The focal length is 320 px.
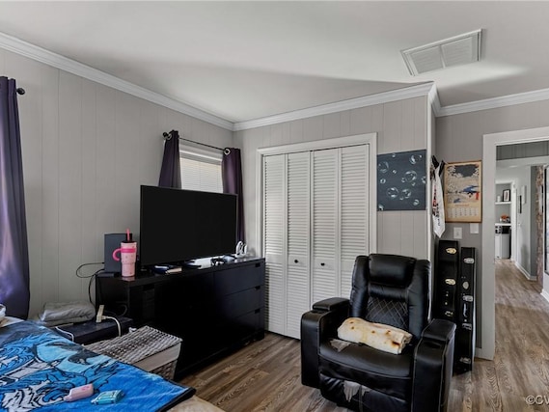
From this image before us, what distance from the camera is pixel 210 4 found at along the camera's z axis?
1.78m

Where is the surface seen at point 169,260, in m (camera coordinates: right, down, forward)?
(-0.92, 0.47, 2.78)

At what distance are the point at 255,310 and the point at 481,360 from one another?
7.80ft

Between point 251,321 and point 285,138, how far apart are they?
216 cm

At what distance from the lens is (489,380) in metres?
2.73

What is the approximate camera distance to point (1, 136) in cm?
203

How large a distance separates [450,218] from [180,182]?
2.91 m

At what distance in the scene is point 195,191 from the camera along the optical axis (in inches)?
122

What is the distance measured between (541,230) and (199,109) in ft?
21.1

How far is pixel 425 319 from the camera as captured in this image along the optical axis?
7.97ft

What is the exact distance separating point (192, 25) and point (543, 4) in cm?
203

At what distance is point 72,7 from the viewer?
1836 mm

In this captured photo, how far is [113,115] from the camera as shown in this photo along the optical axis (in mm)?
2801

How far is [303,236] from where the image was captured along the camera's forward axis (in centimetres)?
365

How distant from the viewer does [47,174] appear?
236 centimetres

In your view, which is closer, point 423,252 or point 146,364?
point 146,364

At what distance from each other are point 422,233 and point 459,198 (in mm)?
826

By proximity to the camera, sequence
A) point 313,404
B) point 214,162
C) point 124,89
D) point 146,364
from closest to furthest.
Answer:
point 146,364 < point 313,404 < point 124,89 < point 214,162

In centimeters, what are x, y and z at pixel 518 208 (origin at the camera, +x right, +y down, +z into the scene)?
(640, 8, 820)

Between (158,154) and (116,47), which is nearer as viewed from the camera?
(116,47)

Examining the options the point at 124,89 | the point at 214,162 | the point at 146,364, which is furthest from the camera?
the point at 214,162

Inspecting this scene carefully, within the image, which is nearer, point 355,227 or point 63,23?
point 63,23

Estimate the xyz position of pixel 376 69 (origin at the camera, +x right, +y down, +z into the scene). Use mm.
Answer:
(847, -1125, 2602)
